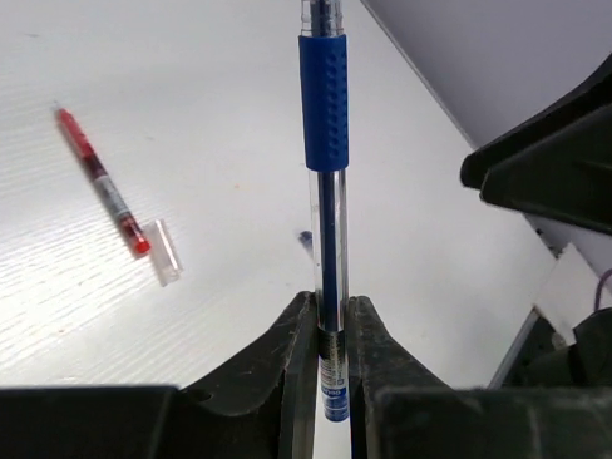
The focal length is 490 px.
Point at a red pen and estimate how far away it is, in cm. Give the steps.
Location: (114, 202)
Edges: (58, 108), (144, 252)
Apparent size = √((144 - 58)² + (252 - 108)²) = 168 px
Physical size ≈ 11.8 cm
Depth = focal length · physical size / apparent size = 490 · 11.8 / 168 = 34.4 cm
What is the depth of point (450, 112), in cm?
75.5
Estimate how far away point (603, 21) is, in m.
0.596
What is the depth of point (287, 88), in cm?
50.1
